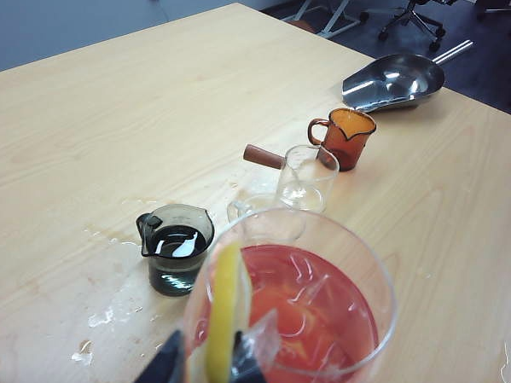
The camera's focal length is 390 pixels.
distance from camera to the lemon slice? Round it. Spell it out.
nine centimetres

